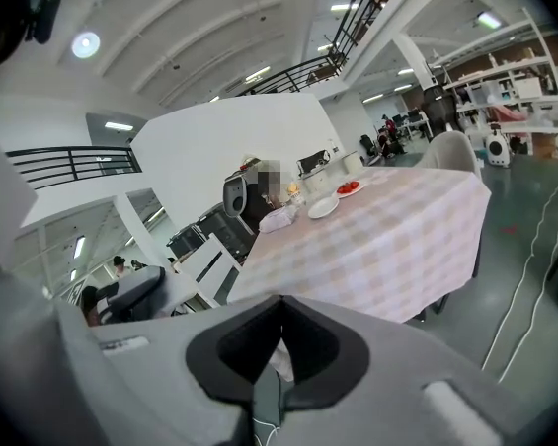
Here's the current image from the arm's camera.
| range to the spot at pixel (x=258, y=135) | 2.5 m |
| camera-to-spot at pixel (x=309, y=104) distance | 2.3 m |
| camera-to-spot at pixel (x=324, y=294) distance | 0.3 m |
